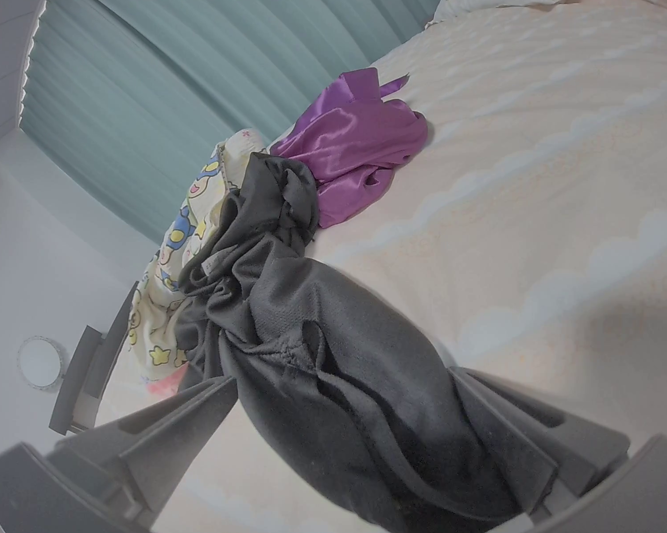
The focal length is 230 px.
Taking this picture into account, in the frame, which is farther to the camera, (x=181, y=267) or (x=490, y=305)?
(x=181, y=267)

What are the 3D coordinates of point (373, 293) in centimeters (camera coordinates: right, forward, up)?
(2.0, 11.7, -1.4)

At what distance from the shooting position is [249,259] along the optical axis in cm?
15.7

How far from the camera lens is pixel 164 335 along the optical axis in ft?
0.590

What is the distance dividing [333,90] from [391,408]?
0.249m

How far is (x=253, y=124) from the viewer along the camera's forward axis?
1261mm

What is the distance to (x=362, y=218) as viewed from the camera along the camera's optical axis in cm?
16.2

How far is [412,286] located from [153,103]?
1.938 metres

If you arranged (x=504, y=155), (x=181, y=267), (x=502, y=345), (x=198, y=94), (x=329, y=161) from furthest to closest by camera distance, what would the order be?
(x=198, y=94)
(x=181, y=267)
(x=329, y=161)
(x=504, y=155)
(x=502, y=345)

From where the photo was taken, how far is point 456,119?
155 millimetres

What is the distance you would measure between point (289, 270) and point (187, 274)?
10.6cm

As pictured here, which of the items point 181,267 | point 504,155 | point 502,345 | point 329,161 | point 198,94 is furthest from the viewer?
point 198,94

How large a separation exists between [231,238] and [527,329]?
0.570 ft

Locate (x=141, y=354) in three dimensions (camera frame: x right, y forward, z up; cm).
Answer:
(-17.4, 16.3, -8.1)

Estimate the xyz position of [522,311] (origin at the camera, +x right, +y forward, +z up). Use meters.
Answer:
(0.066, 0.066, -0.016)

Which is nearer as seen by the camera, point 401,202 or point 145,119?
point 401,202

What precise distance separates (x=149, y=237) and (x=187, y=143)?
132.4 centimetres

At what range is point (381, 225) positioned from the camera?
14.3cm

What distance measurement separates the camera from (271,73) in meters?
1.035

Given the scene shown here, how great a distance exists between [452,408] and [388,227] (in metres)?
0.103

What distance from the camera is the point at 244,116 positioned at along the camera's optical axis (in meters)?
1.222

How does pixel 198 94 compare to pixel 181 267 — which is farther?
pixel 198 94

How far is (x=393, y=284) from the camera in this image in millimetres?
112
